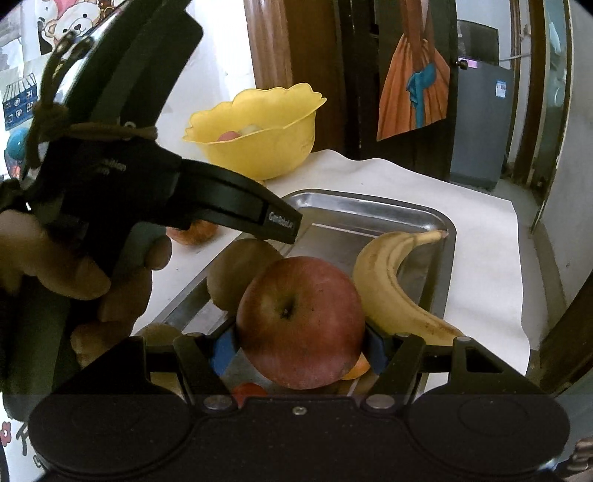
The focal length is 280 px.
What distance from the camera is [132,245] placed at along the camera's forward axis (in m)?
0.107

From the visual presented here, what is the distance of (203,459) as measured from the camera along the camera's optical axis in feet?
0.123

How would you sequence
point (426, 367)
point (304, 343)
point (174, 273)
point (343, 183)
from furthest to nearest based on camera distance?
1. point (343, 183)
2. point (174, 273)
3. point (304, 343)
4. point (426, 367)

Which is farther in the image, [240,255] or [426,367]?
[240,255]

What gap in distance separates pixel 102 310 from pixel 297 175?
1.134 feet

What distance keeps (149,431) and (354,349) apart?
0.086m

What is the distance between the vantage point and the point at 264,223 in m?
0.111

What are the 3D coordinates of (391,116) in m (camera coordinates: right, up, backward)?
(0.283, 0.421, -0.738)

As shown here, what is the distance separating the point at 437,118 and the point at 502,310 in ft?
3.493

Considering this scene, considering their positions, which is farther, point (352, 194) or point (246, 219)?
point (352, 194)

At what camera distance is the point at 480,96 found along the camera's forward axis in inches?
45.62

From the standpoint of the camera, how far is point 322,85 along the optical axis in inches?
20.03

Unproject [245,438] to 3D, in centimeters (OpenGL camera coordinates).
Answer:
(-1.0, -3.5, -4.4)

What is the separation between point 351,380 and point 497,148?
184.5cm

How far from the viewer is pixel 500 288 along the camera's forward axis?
21.0 cm

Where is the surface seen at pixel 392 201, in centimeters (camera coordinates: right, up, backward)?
(10.5, 6.1, -29.7)

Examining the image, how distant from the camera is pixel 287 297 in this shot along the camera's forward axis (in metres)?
0.112

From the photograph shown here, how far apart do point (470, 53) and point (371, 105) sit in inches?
59.14

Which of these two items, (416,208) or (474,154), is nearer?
(416,208)

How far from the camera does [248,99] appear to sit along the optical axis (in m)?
0.441

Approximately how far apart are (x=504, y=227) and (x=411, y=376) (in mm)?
313

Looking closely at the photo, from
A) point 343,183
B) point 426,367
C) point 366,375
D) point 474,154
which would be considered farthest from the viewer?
point 474,154

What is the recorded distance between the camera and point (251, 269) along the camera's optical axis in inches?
7.93
